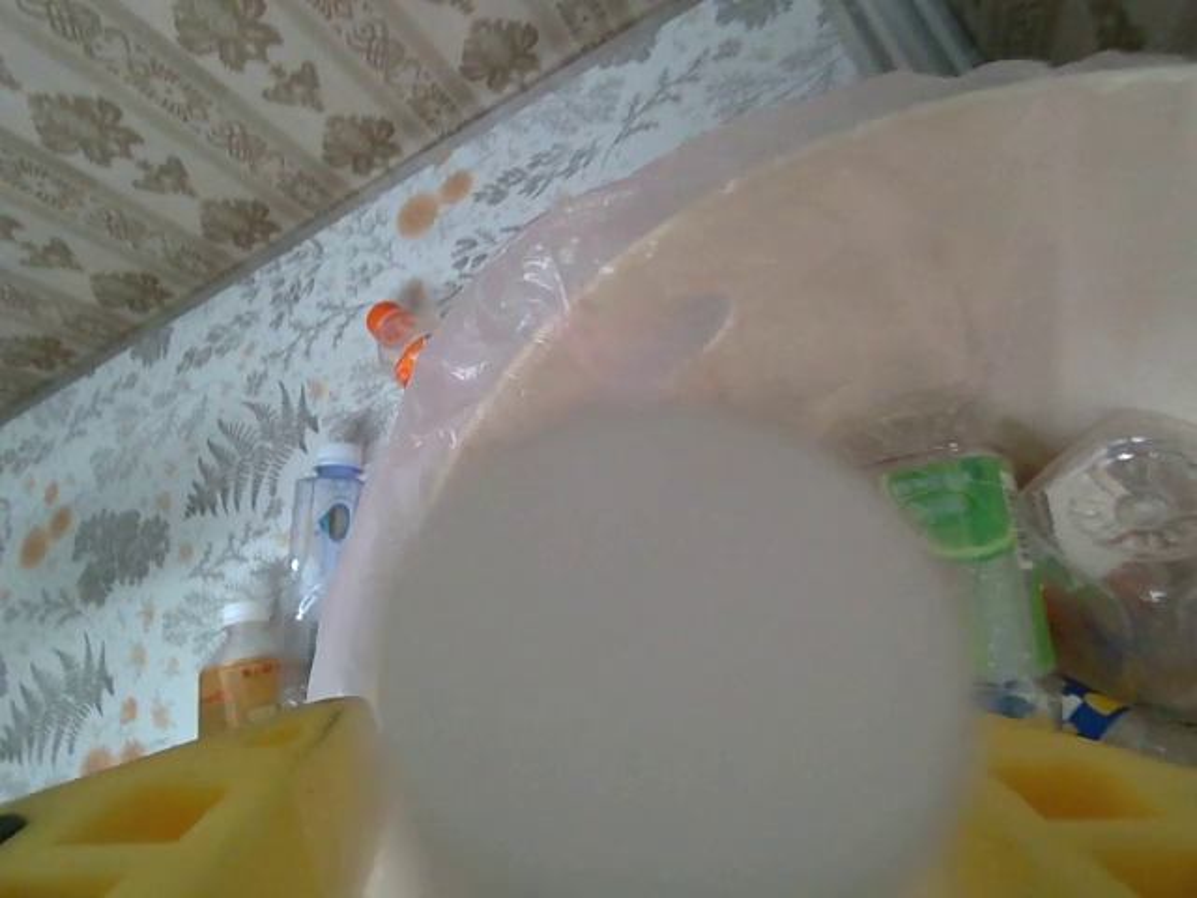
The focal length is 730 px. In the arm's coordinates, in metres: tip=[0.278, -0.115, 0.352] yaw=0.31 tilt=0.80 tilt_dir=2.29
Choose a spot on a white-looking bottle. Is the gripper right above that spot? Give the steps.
White-looking bottle: pixel (674, 655)
Spot straight below the gripper: (613, 726)
Offset right in the image ≈ 0.012 m
Offset up in the image ≈ 0.009 m
Image right, in the arm's axes = (cos(yaw), sin(yaw)) = (cos(0.31), sin(0.31)) = (0.952, 0.305)
Image up, in the arm's axes = (-sin(yaw), cos(yaw)) = (-0.305, 0.952)
Move = offset right × image right + offset up × image up = 0.012 × (0.952, 0.305) + 0.009 × (-0.305, 0.952) = (0.009, 0.012) m
Goal = tip + move = (0.278, -0.115) + (0.009, 0.012) = (0.287, -0.103) m
Length of the move = √(0.009² + 0.012²) = 0.015 m
Lined up (within 0.02 m)? 0.015 < 0.02, so yes
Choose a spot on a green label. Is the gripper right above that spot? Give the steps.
Green label: pixel (964, 543)
Spot straight below the gripper: (613, 726)
Offset right in the image ≈ 0.056 m
Offset up in the image ≈ 0.044 m
Image right, in the arm's axes = (cos(yaw), sin(yaw)) = (cos(0.31), sin(0.31)) = (0.952, 0.305)
Image up, in the arm's axes = (-sin(yaw), cos(yaw)) = (-0.305, 0.952)
Move = offset right × image right + offset up × image up = 0.056 × (0.952, 0.305) + 0.044 × (-0.305, 0.952) = (0.040, 0.059) m
Goal = tip + move = (0.278, -0.115) + (0.040, 0.059) = (0.318, -0.056) m
Length of the move = √(0.040² + 0.059²) = 0.071 m
Lined up (within 0.02 m)? 0.071 ≥ 0.02, so no
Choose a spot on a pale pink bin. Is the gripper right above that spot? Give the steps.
Pale pink bin: pixel (898, 246)
Spot straight below the gripper: (613, 726)
Offset right in the image ≈ 0.045 m
Offset up in the image ≈ 0.101 m
Image right, in the arm's axes = (cos(yaw), sin(yaw)) = (cos(0.31), sin(0.31)) = (0.952, 0.305)
Image up, in the arm's axes = (-sin(yaw), cos(yaw)) = (-0.305, 0.952)
Move = offset right × image right + offset up × image up = 0.045 × (0.952, 0.305) + 0.101 × (-0.305, 0.952) = (0.012, 0.110) m
Goal = tip + move = (0.278, -0.115) + (0.012, 0.110) = (0.290, -0.005) m
Length of the move = √(0.012² + 0.110²) = 0.111 m
Lined up (within 0.02 m)? 0.111 ≥ 0.02, so no
